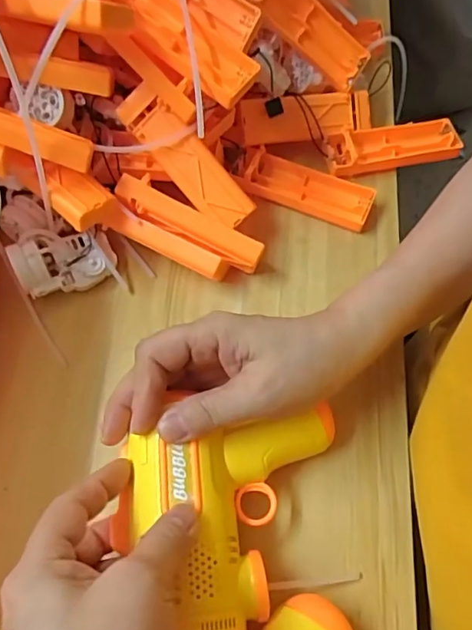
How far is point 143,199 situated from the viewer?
36.3 cm

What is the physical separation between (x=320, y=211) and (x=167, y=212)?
119 mm

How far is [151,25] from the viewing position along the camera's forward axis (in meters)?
0.33

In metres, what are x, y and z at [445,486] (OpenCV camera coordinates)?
(0.109, 0.090, 0.266)

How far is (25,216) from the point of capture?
0.38 meters

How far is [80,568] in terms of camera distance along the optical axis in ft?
0.69

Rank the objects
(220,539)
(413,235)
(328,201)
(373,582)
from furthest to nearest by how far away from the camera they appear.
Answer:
(328,201) → (413,235) → (373,582) → (220,539)

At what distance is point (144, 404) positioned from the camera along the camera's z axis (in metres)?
0.27

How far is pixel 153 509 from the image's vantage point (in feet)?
0.85

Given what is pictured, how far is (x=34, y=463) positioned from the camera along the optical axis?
38.1 cm

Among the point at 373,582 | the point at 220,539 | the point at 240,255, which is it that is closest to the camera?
the point at 220,539

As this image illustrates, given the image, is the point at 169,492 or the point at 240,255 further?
the point at 240,255

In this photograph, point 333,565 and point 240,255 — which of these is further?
point 240,255

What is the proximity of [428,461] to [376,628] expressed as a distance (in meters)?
0.10

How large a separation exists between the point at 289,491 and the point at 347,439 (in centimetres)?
4.9

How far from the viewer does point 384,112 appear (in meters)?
0.47

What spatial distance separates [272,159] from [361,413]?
0.692ft

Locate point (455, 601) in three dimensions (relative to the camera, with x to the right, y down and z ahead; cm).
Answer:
(11.4, 15.0, 26.3)

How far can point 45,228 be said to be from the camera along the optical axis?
0.38 meters

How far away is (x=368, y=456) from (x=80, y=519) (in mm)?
176

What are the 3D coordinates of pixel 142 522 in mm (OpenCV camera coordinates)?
(-47, 105, 259)

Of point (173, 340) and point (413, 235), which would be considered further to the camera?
point (413, 235)

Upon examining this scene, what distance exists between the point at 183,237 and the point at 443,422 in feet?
0.67
